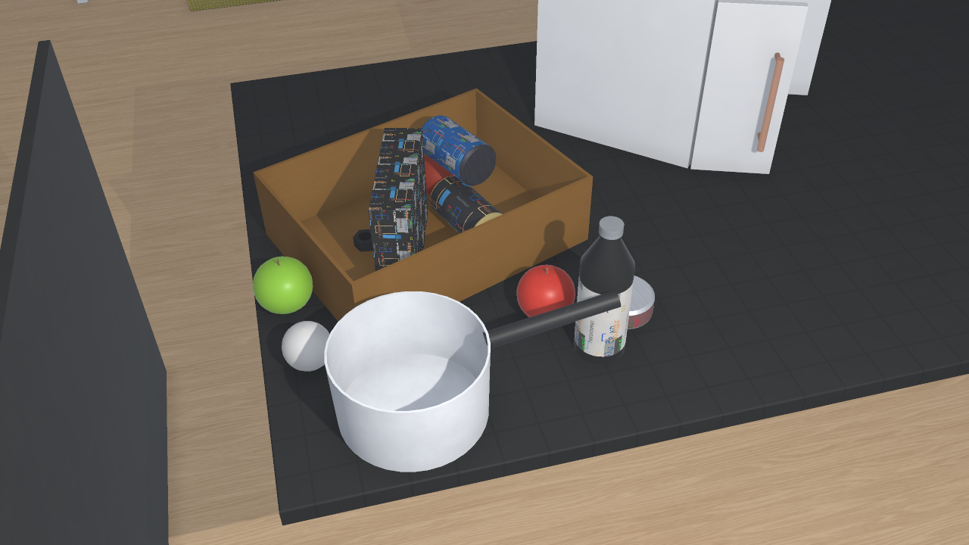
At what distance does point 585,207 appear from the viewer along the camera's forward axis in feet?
4.657

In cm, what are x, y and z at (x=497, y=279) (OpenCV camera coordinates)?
(1.9, 1.1, 139.4)

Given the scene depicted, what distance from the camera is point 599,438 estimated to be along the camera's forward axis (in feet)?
3.891

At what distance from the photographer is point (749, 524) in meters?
1.951

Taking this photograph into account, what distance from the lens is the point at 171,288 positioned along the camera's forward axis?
2.498 meters

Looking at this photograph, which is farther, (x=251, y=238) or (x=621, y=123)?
(x=621, y=123)

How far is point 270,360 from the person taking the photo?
4.229ft

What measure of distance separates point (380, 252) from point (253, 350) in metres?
1.122

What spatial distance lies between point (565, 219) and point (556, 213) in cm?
2.9

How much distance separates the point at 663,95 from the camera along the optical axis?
5.050ft

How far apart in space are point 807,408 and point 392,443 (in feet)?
1.802

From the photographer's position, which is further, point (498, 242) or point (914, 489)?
point (914, 489)

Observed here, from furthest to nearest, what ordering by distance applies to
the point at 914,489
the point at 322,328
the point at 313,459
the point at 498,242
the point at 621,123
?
the point at 914,489 → the point at 621,123 → the point at 498,242 → the point at 322,328 → the point at 313,459

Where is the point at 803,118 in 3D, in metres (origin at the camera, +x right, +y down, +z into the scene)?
(0.573, -0.277, 1.711)

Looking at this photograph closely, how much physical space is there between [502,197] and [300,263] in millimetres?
369

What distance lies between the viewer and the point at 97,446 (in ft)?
4.950

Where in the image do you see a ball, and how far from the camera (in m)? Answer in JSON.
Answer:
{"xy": [305, 345], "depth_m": 1.229}

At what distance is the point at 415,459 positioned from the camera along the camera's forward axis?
3.724ft
